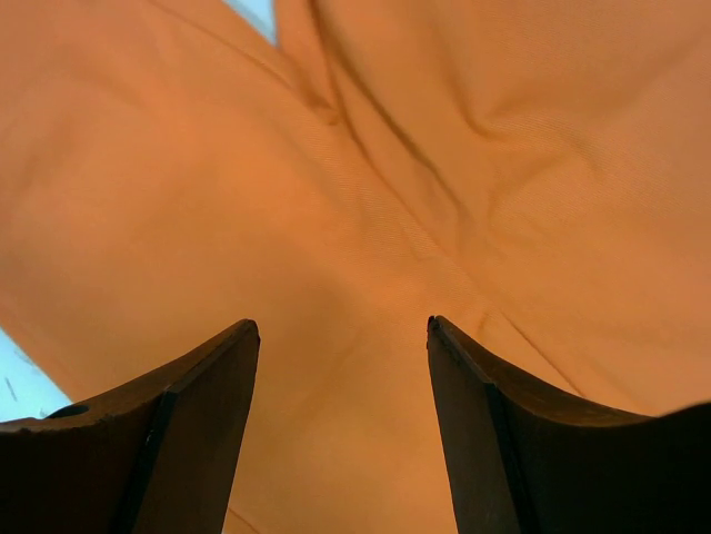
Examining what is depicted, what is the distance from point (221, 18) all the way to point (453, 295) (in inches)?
8.22

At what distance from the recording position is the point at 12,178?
0.926 ft

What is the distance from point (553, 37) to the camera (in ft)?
0.760

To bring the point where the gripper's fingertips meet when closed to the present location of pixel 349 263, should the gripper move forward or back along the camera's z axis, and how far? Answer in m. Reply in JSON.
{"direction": "forward", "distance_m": 0.109}

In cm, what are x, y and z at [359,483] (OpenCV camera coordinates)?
(0.1, 13.6, 27.9)

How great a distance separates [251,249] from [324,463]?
14.4 cm

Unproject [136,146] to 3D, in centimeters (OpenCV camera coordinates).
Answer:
(-13.8, -7.7, 27.1)

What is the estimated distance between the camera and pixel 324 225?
257mm

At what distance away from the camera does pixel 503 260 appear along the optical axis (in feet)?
0.811

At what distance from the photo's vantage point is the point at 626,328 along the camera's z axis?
25.1 cm

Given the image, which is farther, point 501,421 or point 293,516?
point 293,516

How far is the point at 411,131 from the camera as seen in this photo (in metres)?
0.229

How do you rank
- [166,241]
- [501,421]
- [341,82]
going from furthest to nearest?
1. [166,241]
2. [341,82]
3. [501,421]

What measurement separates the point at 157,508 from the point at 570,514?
0.215 ft

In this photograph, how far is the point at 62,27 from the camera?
0.266m

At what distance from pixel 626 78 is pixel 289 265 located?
21.3 cm

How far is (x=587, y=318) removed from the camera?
0.828 ft

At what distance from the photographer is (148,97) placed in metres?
0.268

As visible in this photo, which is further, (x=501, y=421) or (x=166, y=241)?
(x=166, y=241)

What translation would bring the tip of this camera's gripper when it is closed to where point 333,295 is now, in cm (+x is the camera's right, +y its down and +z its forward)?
(-0.9, -0.4, 11.5)

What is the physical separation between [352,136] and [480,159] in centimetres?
7.1

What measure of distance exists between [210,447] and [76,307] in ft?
0.817

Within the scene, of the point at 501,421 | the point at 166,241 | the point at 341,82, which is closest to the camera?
the point at 501,421

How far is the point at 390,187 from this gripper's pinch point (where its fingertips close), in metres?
0.117

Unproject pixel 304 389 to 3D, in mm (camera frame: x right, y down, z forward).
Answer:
(-33, 75, 276)

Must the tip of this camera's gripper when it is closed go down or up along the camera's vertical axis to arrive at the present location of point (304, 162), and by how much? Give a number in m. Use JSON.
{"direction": "up", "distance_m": 0.080}

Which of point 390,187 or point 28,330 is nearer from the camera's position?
point 390,187
